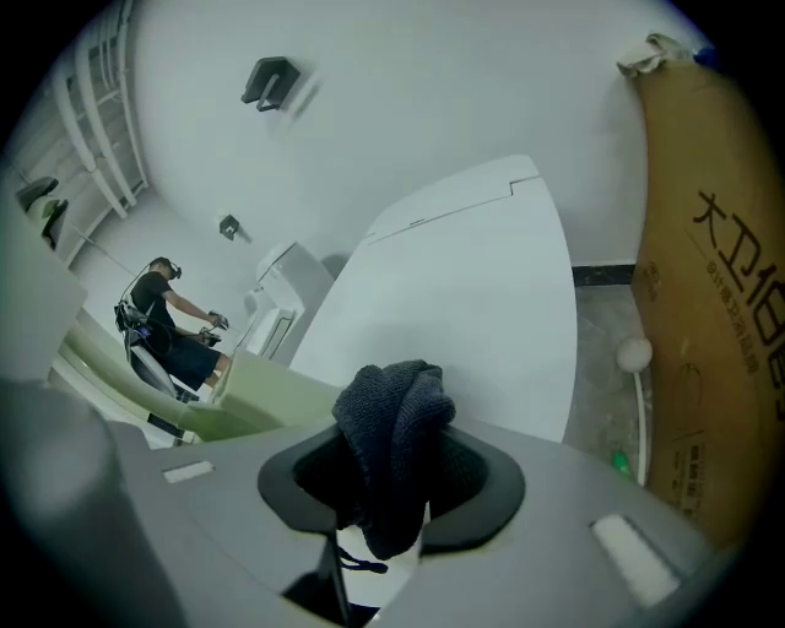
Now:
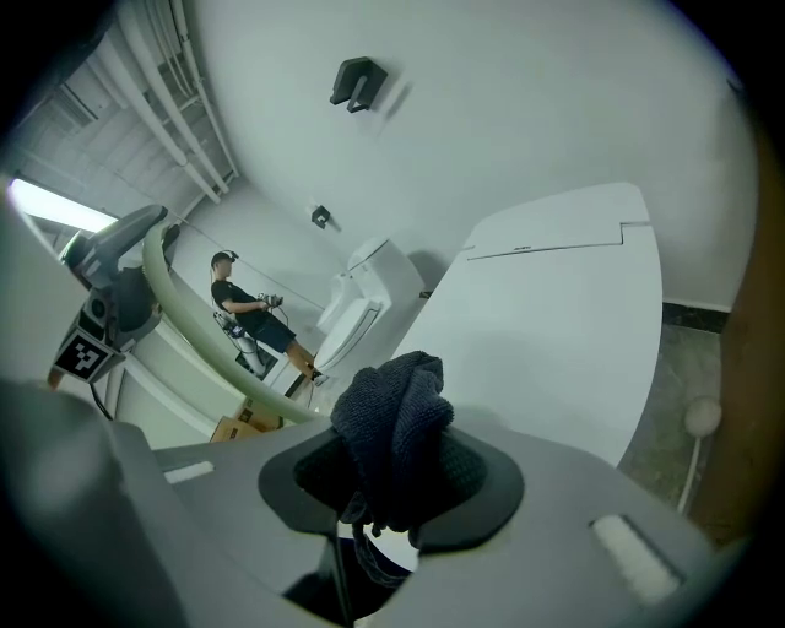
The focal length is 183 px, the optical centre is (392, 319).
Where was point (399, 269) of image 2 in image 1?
[309, 272]
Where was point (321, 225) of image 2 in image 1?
[230, 236]
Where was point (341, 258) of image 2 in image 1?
[251, 270]
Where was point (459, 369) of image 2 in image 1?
[358, 344]
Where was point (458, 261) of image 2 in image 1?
[359, 248]
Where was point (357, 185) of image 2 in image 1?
[265, 189]
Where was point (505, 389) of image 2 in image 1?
[407, 348]
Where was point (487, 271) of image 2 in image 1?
[385, 248]
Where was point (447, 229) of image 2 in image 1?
[355, 228]
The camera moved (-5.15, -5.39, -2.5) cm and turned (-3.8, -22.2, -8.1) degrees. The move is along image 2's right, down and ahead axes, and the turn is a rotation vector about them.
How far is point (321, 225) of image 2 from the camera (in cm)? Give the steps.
Same point in image 1: (230, 236)
Lens distortion: too large to triangulate
Estimated depth ≈ 141.1 cm
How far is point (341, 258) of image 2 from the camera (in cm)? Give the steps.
Same point in image 1: (251, 270)
Lens distortion: too large to triangulate
Estimated depth ≈ 216.7 cm
